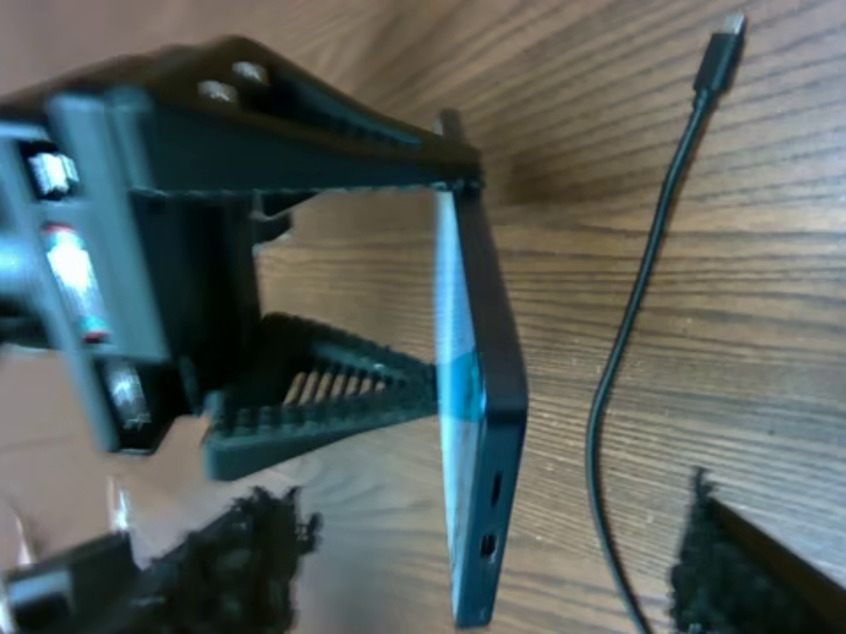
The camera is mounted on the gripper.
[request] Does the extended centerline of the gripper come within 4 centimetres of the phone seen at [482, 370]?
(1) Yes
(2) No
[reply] 1
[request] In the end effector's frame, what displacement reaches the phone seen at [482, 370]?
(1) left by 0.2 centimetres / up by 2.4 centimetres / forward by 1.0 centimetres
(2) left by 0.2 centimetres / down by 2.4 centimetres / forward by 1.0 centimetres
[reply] 1
